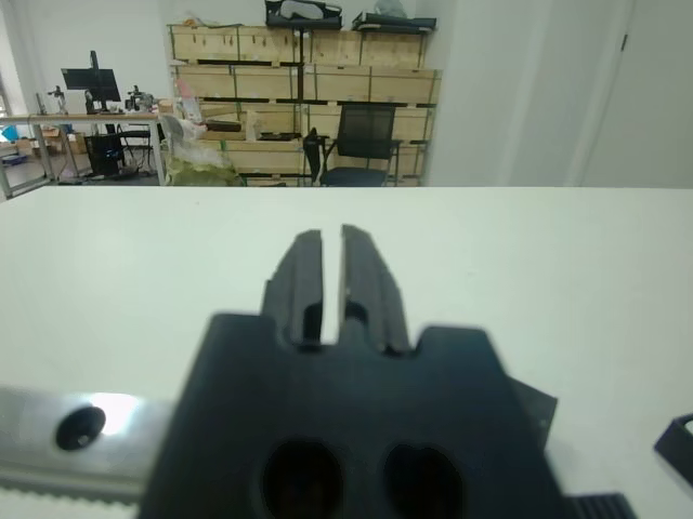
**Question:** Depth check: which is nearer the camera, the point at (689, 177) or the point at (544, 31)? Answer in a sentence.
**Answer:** The point at (689, 177) is closer.

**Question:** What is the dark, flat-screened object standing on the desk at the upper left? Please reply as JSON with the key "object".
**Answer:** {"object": "monitor"}

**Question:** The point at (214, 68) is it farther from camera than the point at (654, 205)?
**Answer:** Yes

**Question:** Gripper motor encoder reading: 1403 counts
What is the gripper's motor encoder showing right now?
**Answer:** The gripper motor encoder reads 1403 counts.

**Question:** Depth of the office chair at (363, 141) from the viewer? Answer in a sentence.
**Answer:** I'd estimate 8.0 feet.

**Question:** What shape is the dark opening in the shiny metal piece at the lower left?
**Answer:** Round

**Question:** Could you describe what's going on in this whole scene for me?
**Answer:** A dark two-fingered gripper reaches over a plain white tabletop, with a shiny metal piece at the lower left. Behind the table are stacked wooden crates, a dark chair and a desk with a monitor, in a room with white walls.

